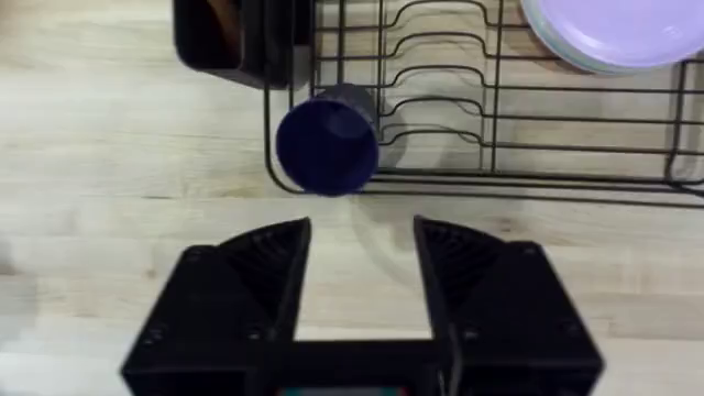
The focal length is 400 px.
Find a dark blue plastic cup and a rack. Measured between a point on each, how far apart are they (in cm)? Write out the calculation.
Dark blue plastic cup: at (326, 135), depth ≈ 37.6 cm
Rack: at (504, 125), depth ≈ 38.7 cm
Difference across the image ≈ 17.1 cm
Depth difference = 38.7 - 37.6 = 1.1 cm
Straight-line distance = sqrt(difference across the image^2 + depth difference^2) = sqrt(17.1^2 + 1.1^2) = 17.1 cm
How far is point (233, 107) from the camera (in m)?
0.414
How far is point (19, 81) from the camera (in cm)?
43.5
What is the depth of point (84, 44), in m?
0.424
